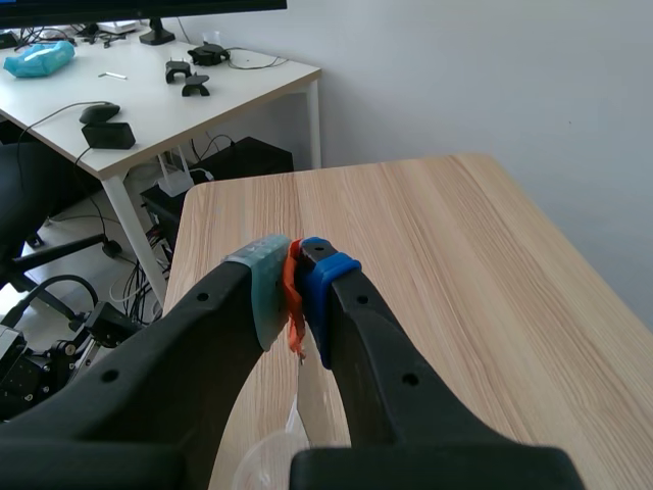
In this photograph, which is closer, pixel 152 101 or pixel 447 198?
pixel 447 198

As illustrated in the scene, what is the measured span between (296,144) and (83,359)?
45.52 inches

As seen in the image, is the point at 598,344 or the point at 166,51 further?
the point at 166,51

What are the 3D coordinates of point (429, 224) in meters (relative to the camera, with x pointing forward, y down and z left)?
(0.652, -0.031, -0.156)

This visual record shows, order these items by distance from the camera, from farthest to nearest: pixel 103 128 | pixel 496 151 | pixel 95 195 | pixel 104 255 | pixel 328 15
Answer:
pixel 95 195
pixel 104 255
pixel 328 15
pixel 496 151
pixel 103 128

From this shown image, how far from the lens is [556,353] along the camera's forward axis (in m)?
0.469

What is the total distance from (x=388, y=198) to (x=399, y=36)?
53.7 cm

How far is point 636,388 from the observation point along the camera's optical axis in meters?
0.433

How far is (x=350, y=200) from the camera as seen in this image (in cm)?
70.5

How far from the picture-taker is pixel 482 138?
1008mm

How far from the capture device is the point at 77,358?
0.374 m

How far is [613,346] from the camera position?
1.547ft

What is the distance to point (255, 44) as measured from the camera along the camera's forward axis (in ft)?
4.399

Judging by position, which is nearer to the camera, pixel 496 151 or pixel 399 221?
pixel 399 221

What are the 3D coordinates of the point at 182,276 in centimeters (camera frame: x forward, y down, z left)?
(58.5, 4.9, 22.1)

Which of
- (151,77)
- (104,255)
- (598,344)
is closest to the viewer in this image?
(598,344)

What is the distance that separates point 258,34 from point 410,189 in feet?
2.999

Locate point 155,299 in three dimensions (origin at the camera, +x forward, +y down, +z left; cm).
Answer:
(151.3, 21.6, 67.5)

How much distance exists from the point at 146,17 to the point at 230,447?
3.824 ft

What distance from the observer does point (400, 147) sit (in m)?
1.193

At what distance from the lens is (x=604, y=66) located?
0.765m

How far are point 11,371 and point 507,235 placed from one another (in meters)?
0.632

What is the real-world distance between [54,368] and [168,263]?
1.031 metres
